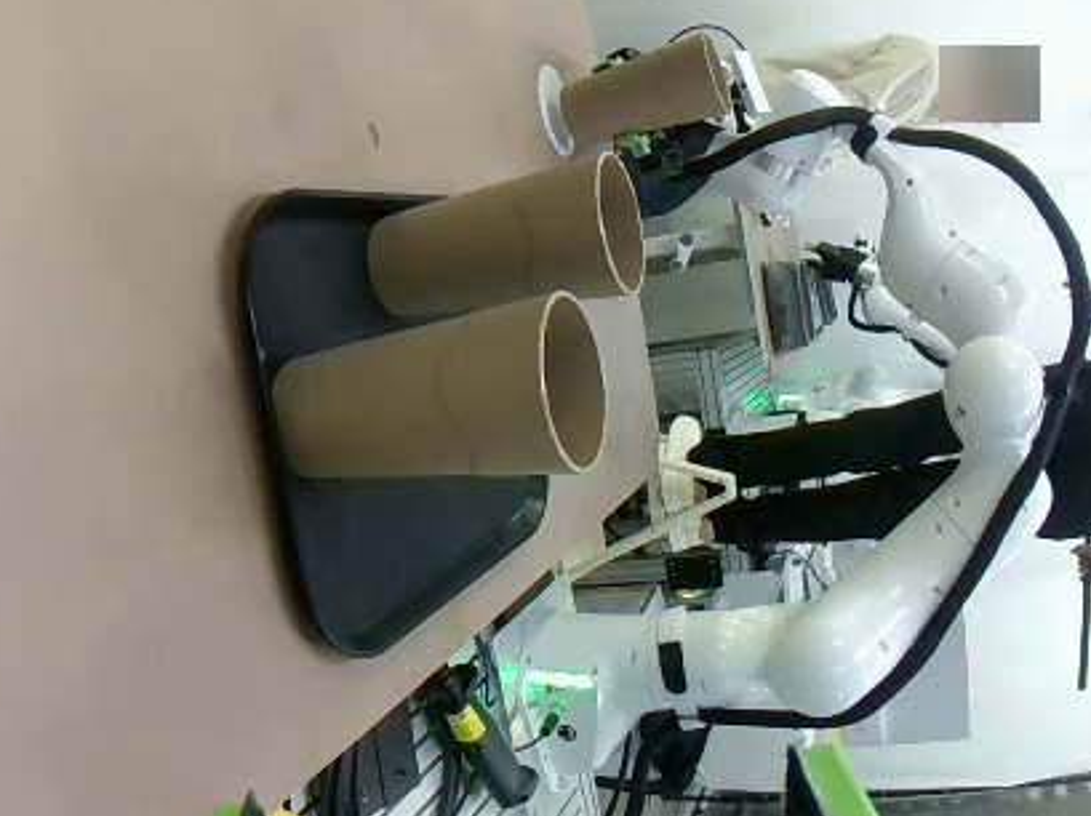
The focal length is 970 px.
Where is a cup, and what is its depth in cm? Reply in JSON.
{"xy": [550, 230], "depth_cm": 51.7}
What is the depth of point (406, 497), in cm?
61.0
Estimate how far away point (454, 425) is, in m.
0.426
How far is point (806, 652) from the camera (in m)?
0.878
